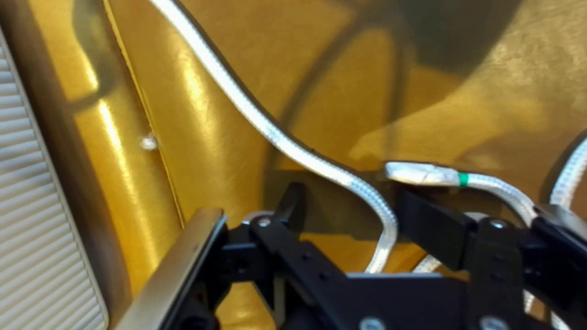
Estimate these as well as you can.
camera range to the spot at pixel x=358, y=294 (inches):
3
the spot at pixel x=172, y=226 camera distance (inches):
8
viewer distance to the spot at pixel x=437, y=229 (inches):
5
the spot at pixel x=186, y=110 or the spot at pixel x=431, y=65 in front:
spot at pixel x=431, y=65
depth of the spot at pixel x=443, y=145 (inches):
6
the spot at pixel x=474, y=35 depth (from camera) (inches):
5
